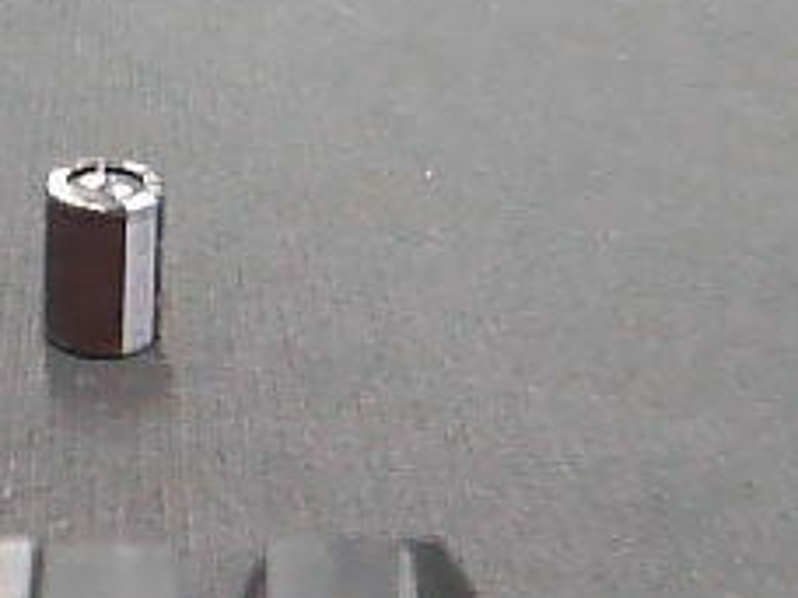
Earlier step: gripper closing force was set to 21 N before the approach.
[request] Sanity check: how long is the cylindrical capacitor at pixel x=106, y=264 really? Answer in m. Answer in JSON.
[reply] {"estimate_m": 0.048}
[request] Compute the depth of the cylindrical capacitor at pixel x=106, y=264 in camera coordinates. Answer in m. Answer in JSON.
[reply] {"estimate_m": 0.418}
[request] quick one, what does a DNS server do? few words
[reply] Translates domain names to IP addresses
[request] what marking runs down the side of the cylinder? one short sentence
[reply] A pale vertical stripe runs down its side.
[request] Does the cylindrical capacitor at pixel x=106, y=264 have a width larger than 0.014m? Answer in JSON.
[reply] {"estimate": true}
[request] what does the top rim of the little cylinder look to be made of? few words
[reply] Shiny, silvery metal
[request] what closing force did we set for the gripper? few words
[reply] 21 N
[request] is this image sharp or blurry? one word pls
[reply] Blurry
